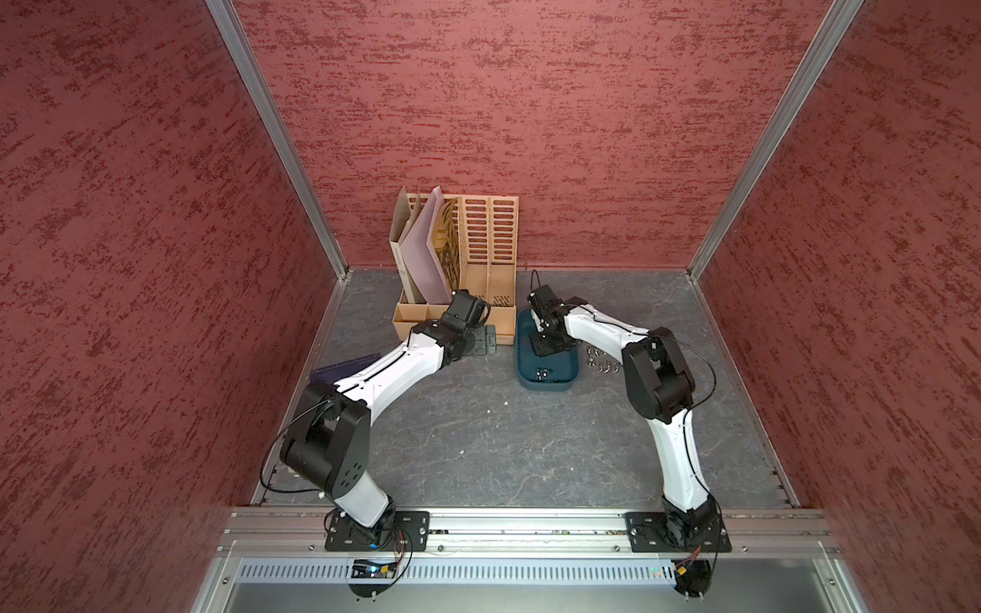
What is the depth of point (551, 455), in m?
0.86
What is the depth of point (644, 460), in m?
0.85
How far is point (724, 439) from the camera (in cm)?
88.9
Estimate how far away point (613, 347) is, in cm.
64.8
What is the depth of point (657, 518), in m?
0.77
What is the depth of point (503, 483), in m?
0.82
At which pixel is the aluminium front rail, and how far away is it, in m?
(452, 531), 0.773 m
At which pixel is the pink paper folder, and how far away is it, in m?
(429, 277), 1.024 m
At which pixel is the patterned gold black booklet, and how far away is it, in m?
(446, 242), 1.029 m
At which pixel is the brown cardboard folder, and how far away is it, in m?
(404, 212), 0.985 m
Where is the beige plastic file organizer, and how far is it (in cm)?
(474, 239), 117.4 cm
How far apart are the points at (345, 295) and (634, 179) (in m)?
0.94
